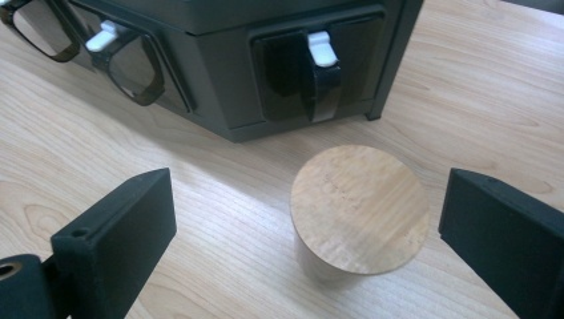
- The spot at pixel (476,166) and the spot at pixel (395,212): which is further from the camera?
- The spot at pixel (476,166).
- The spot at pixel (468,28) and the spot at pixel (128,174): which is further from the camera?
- The spot at pixel (468,28).
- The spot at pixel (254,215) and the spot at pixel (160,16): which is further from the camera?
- The spot at pixel (254,215).
